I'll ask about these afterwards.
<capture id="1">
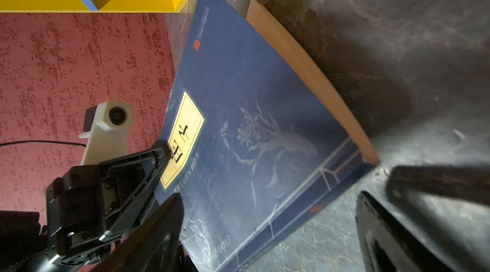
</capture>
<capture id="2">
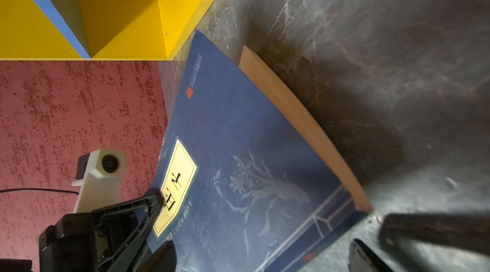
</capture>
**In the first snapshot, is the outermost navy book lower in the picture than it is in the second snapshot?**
No

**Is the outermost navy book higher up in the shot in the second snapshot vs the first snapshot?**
No

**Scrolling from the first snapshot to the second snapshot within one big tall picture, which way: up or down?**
Up

